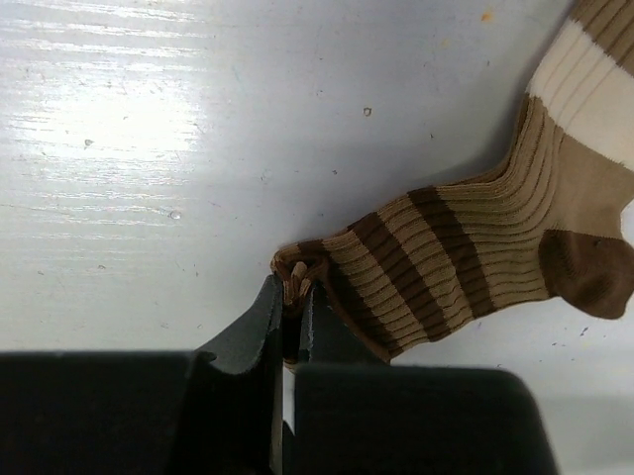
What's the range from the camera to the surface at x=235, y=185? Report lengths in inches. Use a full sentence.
The depth of the surface at x=235, y=185 is 5.2 inches.
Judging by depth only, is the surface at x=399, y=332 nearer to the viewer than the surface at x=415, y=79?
No
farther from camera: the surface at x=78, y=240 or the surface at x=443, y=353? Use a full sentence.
Between the surface at x=78, y=240 and the surface at x=443, y=353, the one lying at greater depth is the surface at x=443, y=353.
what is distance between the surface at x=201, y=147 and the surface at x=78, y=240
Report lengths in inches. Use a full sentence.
The segment joining the surface at x=201, y=147 and the surface at x=78, y=240 has a length of 2.3 inches.
